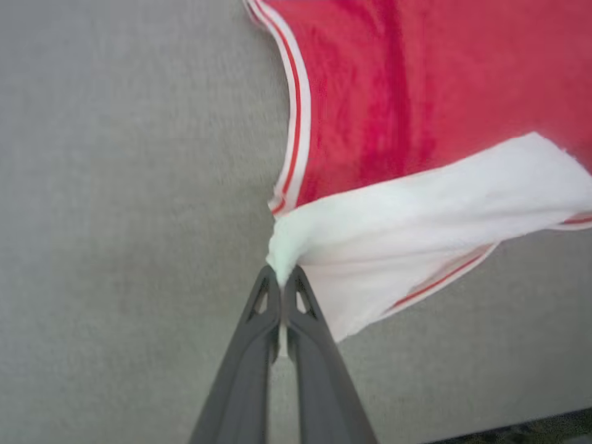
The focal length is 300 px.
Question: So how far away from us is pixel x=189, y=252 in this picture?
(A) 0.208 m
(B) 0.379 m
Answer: (A)

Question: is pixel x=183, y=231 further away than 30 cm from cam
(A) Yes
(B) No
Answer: (B)

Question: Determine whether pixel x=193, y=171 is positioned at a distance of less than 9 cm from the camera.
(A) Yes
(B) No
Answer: (B)

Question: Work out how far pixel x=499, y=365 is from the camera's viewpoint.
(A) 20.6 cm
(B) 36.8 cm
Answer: (A)

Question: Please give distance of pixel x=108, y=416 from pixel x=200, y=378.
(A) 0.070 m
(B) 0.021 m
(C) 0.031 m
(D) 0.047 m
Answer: (A)

